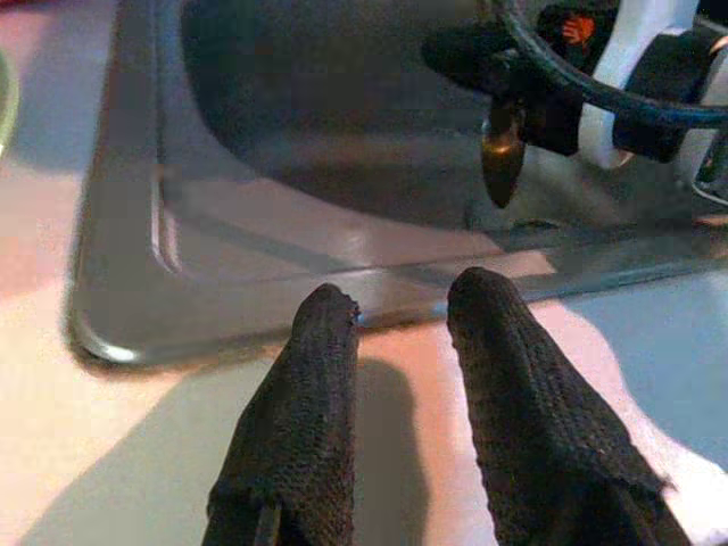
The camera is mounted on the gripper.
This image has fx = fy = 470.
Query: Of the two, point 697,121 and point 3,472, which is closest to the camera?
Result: point 3,472
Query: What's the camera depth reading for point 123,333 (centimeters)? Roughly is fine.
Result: 11
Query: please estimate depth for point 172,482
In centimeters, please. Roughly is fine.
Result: 10
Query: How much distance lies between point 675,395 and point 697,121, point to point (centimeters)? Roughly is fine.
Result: 8
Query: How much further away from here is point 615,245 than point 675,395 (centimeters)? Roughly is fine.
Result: 4
